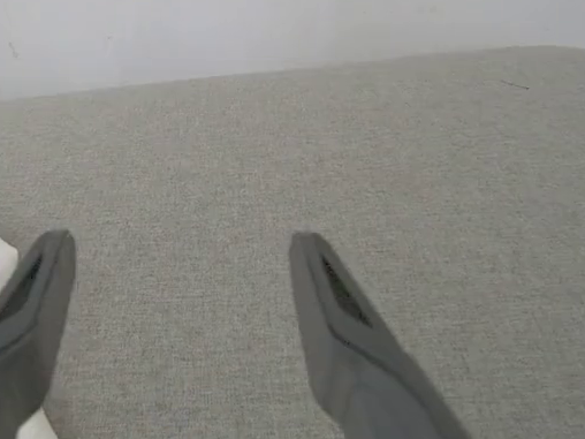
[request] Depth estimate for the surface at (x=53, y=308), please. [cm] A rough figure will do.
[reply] 9 cm.
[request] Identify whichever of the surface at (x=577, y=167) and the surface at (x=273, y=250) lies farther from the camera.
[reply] The surface at (x=577, y=167).
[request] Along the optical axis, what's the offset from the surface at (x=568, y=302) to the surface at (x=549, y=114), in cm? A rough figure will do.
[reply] 13 cm.
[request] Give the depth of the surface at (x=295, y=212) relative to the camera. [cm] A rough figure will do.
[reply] 32 cm.
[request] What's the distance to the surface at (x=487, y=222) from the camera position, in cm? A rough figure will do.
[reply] 32 cm.
